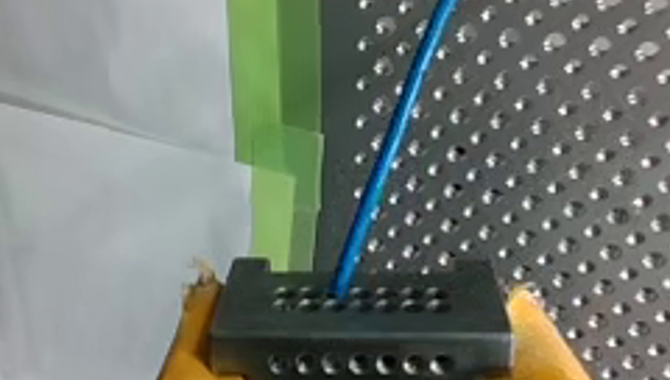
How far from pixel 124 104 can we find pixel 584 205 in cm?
25.7

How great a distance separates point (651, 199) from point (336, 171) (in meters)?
0.158

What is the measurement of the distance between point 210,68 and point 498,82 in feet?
0.500

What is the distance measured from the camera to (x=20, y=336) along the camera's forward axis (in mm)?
616

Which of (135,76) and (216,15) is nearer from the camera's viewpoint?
(216,15)

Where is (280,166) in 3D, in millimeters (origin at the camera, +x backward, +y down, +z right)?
(-457, -13, -30)

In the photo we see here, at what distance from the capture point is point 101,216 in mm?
525

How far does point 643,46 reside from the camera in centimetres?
37.1

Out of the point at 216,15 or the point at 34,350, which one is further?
the point at 34,350

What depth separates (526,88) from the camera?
0.393 m

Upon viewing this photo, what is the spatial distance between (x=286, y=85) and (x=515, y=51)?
119mm

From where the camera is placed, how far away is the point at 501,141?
40.8cm

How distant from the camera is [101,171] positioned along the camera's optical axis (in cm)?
50.8

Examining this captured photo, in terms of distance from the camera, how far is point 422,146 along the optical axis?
1.403 ft

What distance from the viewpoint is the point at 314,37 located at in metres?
0.420

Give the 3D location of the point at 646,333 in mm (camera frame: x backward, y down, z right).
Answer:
(-424, 73, 158)

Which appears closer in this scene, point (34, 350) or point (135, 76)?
point (135, 76)
